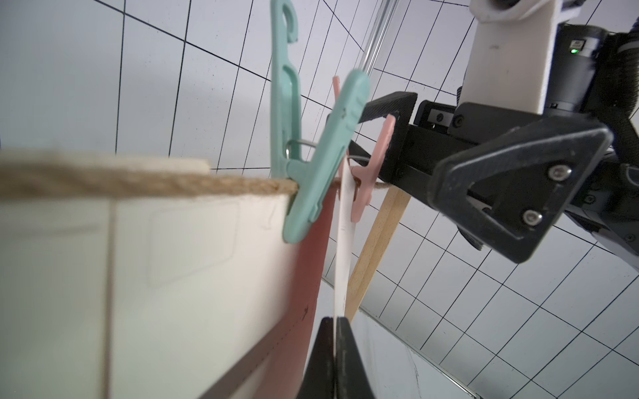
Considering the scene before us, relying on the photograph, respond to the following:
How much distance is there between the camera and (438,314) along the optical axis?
61.0cm

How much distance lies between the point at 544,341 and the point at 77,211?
77.0 cm

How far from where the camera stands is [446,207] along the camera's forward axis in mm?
89

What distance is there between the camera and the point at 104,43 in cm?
21.4

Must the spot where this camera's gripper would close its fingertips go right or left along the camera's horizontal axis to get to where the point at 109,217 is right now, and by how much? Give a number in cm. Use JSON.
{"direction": "left", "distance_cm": 3.4}

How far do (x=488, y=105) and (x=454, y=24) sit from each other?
1.714 feet

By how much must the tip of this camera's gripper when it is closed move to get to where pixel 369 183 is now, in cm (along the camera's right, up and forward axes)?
(2.2, 5.9, 2.8)

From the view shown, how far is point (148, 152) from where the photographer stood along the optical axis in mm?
286

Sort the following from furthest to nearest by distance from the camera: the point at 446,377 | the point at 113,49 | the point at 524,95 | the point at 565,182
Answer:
the point at 446,377
the point at 113,49
the point at 524,95
the point at 565,182

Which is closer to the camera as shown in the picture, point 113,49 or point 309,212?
point 309,212

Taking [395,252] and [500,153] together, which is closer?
[500,153]

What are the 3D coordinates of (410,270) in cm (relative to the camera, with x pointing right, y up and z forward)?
(22.9, -18.6, 62.8)

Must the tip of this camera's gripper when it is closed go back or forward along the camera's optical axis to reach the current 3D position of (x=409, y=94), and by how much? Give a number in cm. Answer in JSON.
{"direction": "forward", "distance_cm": 6.3}

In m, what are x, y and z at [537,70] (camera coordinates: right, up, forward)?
(0.106, 0.061, 0.113)

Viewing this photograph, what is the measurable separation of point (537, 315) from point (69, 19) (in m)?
0.85

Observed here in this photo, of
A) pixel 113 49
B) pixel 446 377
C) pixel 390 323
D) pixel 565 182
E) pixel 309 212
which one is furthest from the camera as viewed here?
pixel 390 323

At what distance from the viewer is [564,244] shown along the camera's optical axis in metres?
0.47

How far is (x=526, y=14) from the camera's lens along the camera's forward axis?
0.11 m

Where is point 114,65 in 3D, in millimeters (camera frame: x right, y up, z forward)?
(-217, 127, 226)

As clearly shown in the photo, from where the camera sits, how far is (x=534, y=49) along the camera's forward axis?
114 millimetres

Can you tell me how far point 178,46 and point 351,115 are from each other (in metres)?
0.30

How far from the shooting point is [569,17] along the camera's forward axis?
110 millimetres

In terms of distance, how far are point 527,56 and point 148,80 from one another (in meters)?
0.34

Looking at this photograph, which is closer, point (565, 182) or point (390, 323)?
point (565, 182)

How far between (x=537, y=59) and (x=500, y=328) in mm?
642

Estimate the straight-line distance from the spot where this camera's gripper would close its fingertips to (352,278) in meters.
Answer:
0.22

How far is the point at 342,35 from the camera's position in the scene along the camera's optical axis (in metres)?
0.48
